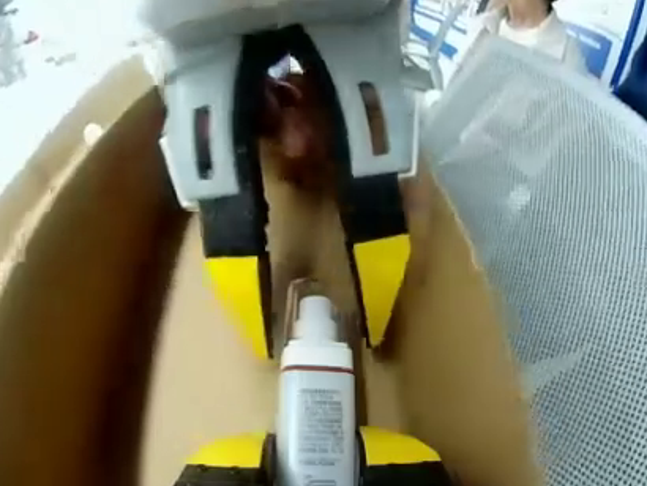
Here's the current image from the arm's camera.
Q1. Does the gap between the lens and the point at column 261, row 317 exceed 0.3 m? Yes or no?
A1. No.

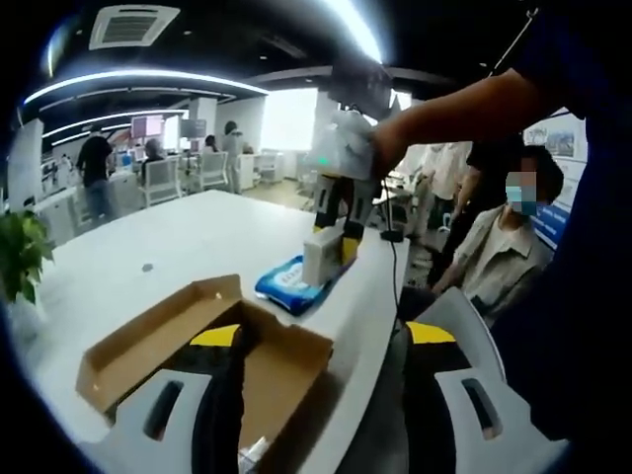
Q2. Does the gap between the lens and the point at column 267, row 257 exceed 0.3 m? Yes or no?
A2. Yes.

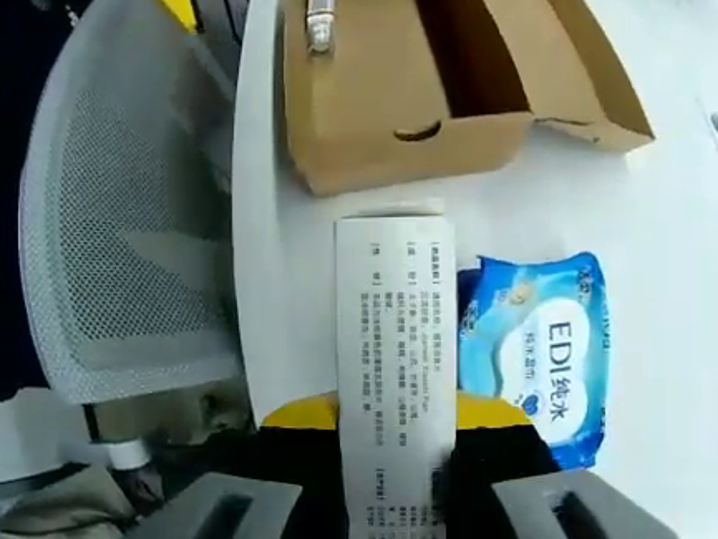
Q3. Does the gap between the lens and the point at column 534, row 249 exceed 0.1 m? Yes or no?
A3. Yes.

